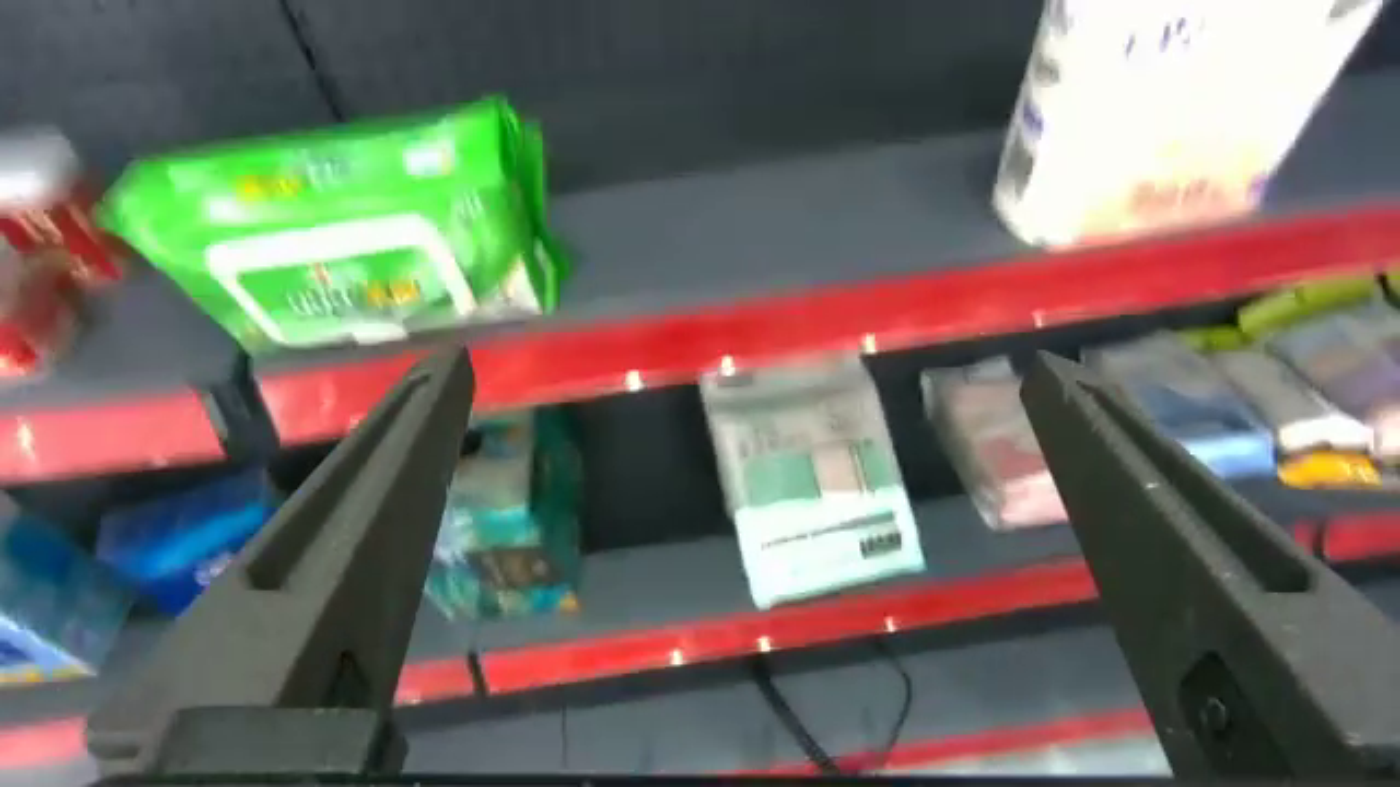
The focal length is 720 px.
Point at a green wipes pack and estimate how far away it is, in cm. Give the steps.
Pixel: (342, 221)
Edge pixels: (158, 267), (544, 201)
Apparent span = √((544 − 158)² + (267 − 201)²) = 392 px
True span ≈ 21.1 cm
Depth = focal length × true span / apparent span = 720 × 21.1 / 392 = 38.8 cm
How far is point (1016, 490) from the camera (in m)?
0.756
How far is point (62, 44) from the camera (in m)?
0.583
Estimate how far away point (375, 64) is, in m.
0.618
